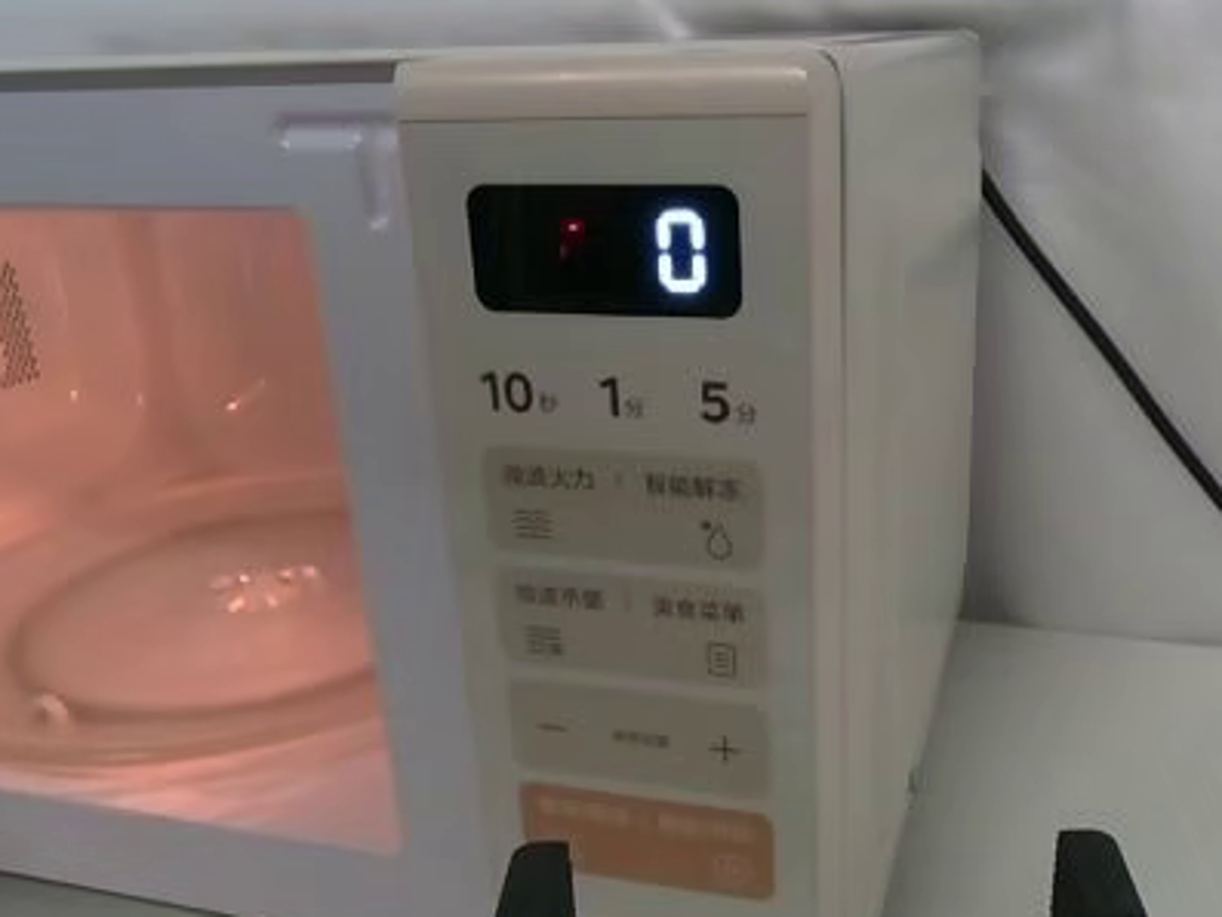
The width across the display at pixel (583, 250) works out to twenty-three millimetres.
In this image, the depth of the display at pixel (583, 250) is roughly two hundred twenty-three millimetres.
